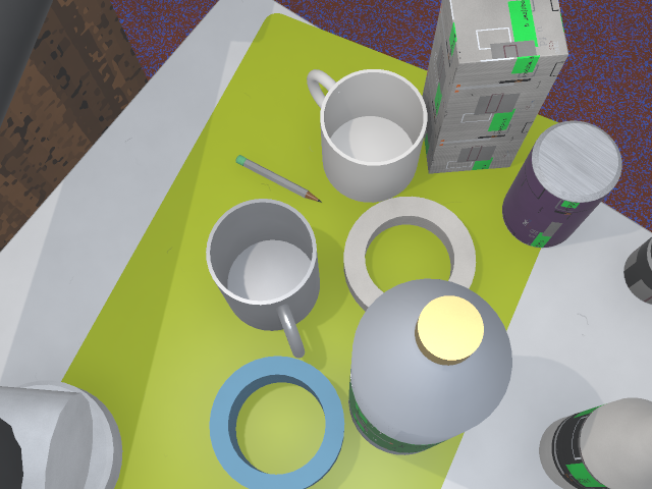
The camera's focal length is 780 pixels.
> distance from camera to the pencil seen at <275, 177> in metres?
0.712 metres
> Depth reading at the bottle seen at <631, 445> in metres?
0.477 metres
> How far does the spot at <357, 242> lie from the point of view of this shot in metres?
0.674 metres
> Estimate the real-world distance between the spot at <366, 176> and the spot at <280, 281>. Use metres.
0.120 metres
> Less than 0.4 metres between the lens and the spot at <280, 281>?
Nope
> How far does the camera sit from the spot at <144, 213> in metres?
0.712 metres
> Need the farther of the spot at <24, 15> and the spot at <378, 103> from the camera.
The spot at <378, 103>
